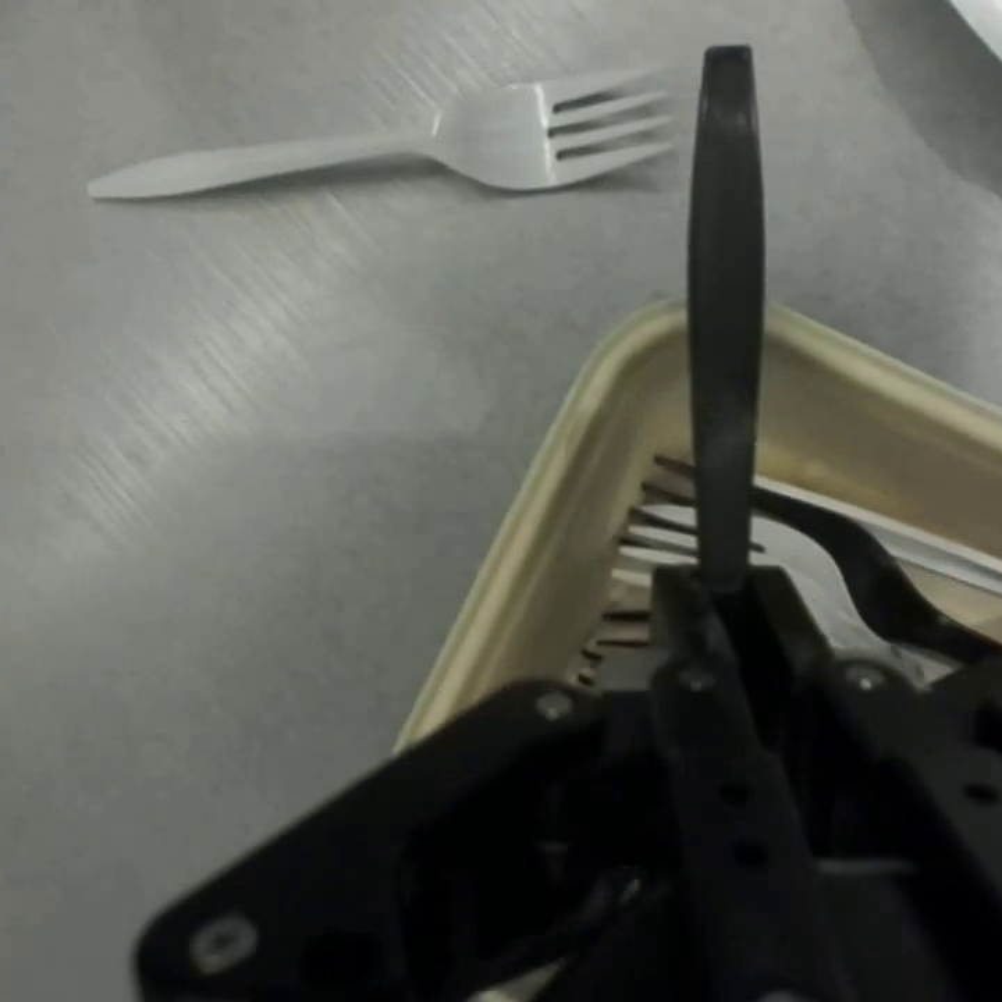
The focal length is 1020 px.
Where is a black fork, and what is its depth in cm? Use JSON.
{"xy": [725, 306], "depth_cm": 15.8}
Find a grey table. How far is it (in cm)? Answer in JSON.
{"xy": [52, 585], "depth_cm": 27.6}
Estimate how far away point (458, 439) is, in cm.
24.9
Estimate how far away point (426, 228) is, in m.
0.24
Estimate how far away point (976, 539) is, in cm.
21.8
